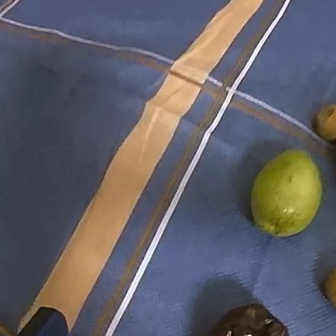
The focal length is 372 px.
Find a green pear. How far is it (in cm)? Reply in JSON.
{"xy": [286, 192], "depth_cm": 18.9}
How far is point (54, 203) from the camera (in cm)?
20.5
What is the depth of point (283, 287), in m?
0.20
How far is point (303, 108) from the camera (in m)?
0.25
